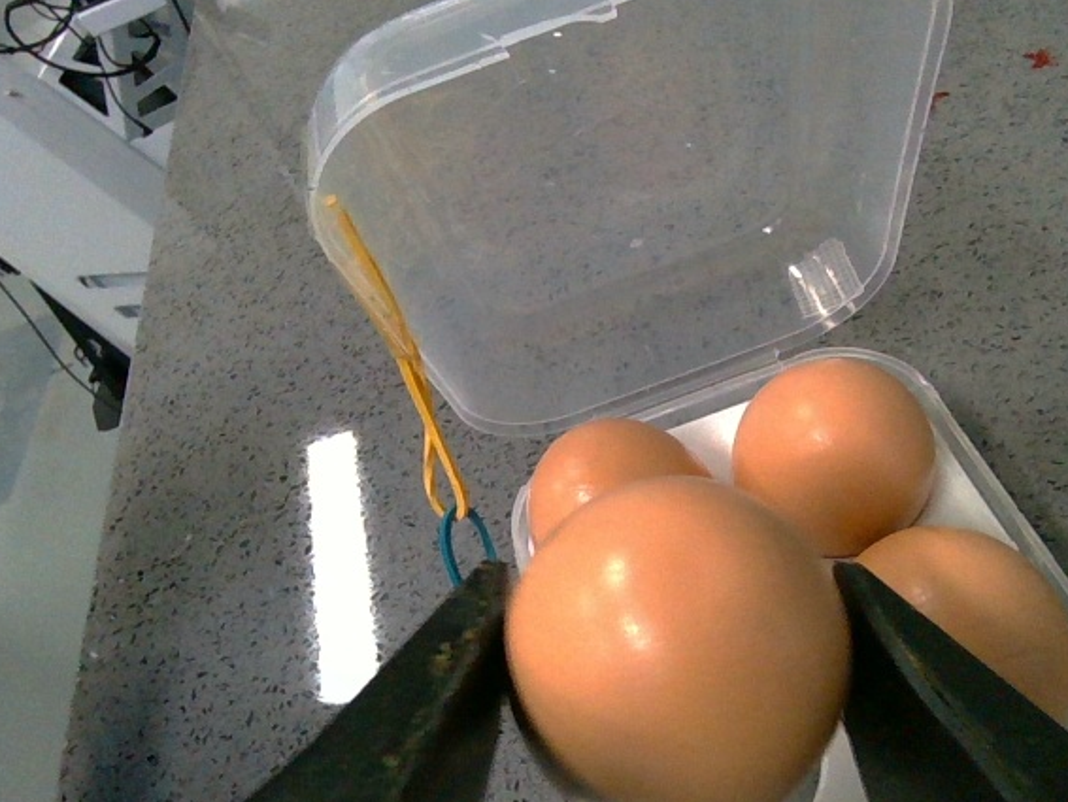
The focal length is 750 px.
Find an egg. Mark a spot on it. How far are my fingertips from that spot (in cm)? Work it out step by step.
Where the fingertips would meet: at (655, 583), depth ≈ 10.0 cm
Egg: at (680, 636), depth ≈ 7.6 cm
Ahead = object depth - fingertip depth = 7.6 - 10.0 = -2.4 cm
Right of the fingertips ≈ 0.1 cm
Down from the fingertips ≈ 0.0 cm
Straight-line distance = √(ahead² + right² + down²) = √((-2.4)² + 0.1² + 0.0²) = 2.4 cm
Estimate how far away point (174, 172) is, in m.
0.41
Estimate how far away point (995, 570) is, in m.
0.12
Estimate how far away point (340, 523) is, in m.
0.23
